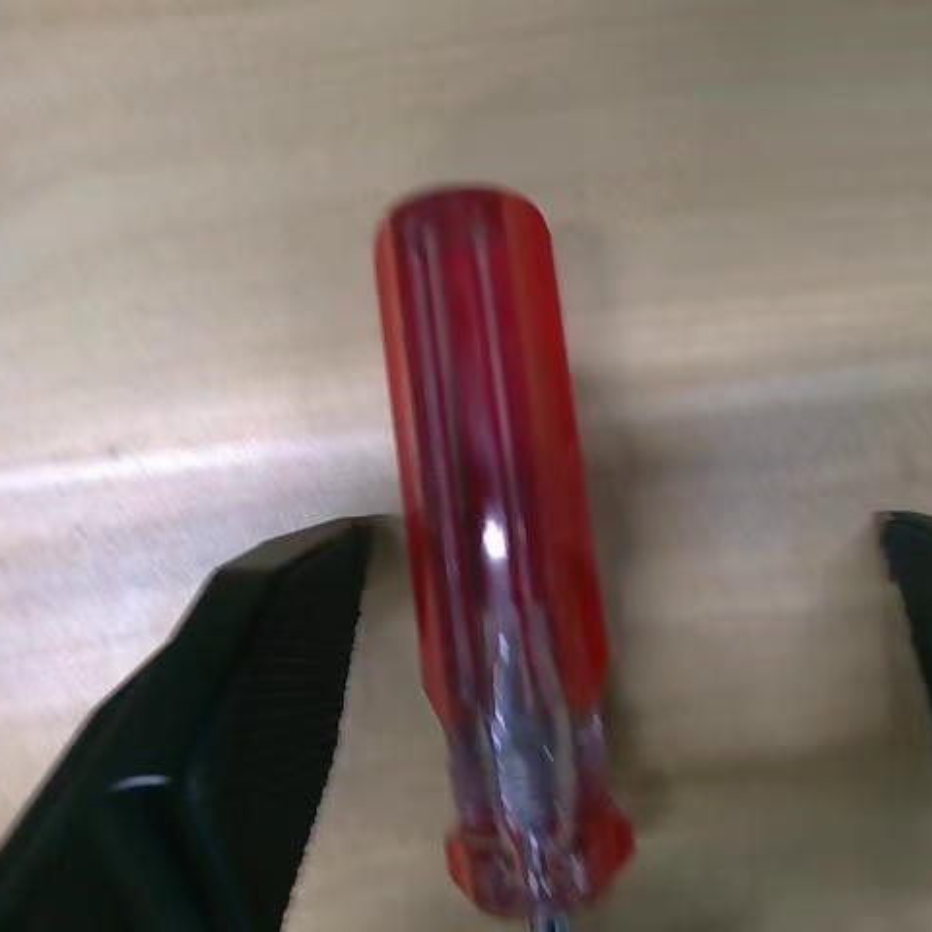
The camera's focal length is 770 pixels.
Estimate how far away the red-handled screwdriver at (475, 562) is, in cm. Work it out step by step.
True span ≈ 2.3 cm
Opposite edges: (410, 571), (594, 547)
Span in the image = √((594 - 410)² + (571 - 547)²) = 186 px
Distance = focal length · true span / span in the image = 770 · 2.3 / 186 = 9.5 cm
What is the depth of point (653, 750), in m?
0.103
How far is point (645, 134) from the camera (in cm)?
11.0
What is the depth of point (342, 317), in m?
0.108
